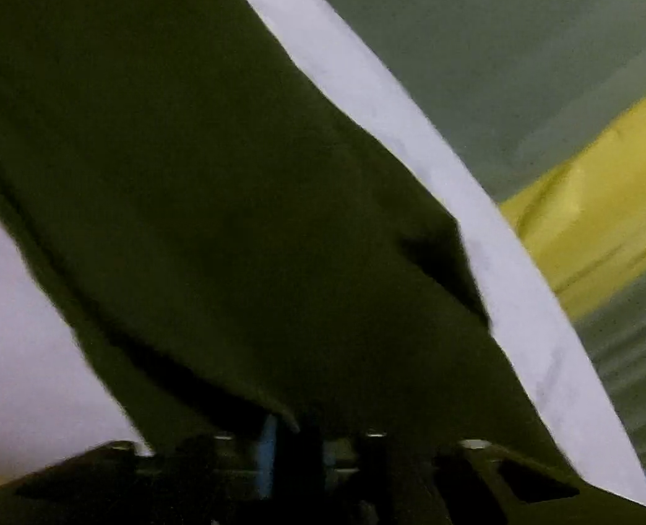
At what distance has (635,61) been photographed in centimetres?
78.3

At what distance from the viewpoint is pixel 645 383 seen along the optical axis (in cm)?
99.2

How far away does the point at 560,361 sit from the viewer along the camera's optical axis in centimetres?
42.3

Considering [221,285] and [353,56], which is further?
[353,56]

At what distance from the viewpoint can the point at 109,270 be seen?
163 millimetres

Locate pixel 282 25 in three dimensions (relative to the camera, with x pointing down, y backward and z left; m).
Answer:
(-0.232, -0.405, 0.036)

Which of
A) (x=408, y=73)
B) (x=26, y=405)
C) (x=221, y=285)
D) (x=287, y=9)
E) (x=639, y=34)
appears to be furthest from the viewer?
(x=408, y=73)

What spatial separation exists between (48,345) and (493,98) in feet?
3.580

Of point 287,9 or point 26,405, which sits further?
point 287,9

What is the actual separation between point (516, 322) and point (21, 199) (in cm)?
38.6

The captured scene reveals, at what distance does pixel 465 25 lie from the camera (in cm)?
100.1

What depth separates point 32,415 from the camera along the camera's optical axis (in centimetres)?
12.7

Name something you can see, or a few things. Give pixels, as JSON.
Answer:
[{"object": "dark pants", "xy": [182, 188]}]

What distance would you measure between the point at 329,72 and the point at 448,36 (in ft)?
2.625

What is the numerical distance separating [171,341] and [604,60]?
1083mm

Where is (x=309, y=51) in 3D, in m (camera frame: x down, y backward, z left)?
(-0.203, -0.409, 0.011)

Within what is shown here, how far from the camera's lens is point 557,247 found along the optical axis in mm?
965

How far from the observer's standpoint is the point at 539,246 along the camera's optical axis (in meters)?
0.982
